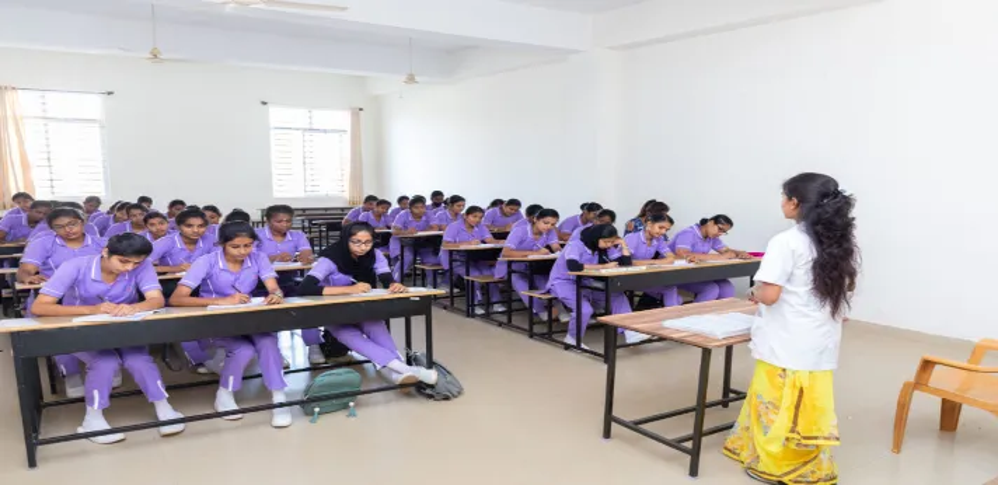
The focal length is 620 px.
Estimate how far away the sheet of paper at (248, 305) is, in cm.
295.3
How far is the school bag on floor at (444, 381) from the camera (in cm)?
350.0
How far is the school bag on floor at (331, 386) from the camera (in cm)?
331.6
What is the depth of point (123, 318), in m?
2.68
